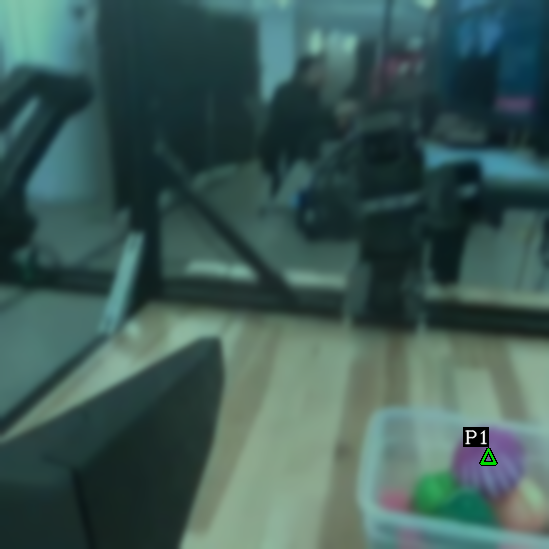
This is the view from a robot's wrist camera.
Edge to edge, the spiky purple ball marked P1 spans 5.6 cm.
